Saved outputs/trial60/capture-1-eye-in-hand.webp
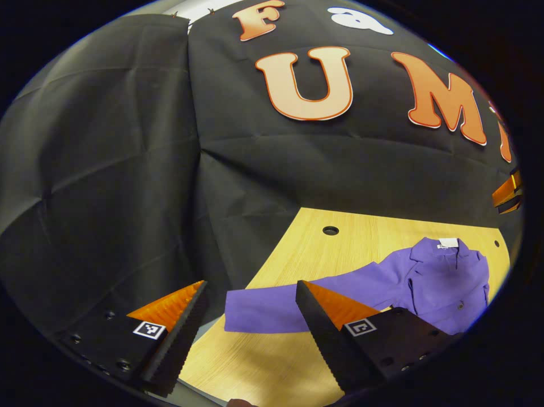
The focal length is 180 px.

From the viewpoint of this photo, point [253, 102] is 57.7cm away.
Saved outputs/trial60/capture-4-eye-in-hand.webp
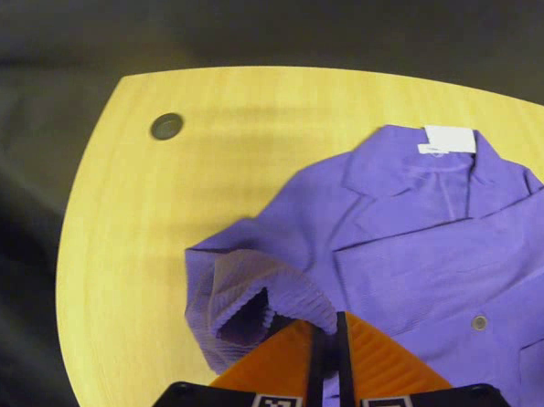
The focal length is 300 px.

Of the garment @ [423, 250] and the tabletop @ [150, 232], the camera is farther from the tabletop.
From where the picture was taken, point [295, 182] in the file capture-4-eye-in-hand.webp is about 38.7cm away.
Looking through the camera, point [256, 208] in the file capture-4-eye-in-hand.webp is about 38.1cm away.
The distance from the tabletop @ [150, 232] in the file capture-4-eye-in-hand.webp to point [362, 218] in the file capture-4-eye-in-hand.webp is 28.1cm.
